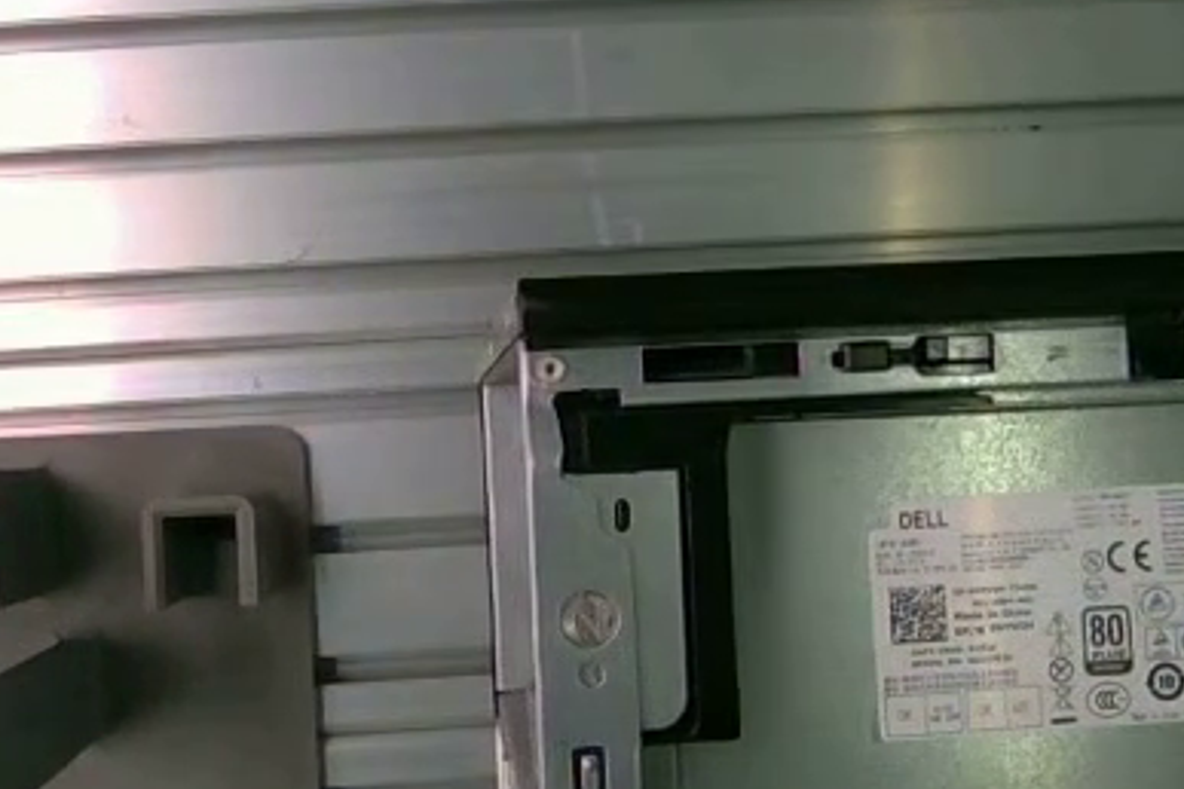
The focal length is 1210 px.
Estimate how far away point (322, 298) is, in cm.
36.9
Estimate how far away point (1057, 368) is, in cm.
20.4
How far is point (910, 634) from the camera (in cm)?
21.2
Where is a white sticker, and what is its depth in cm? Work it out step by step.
Pixel: (1136, 607)
Opposite edges: (1078, 493), (1092, 725)
Size in pixels = sqrt((1092 - 1078)^2 + (725 - 493)^2) = 232 px
Real size: about 4.1 cm
Depth = focal length * real size / size in pixels = 1210 * 4.1 / 232 = 21.4 cm
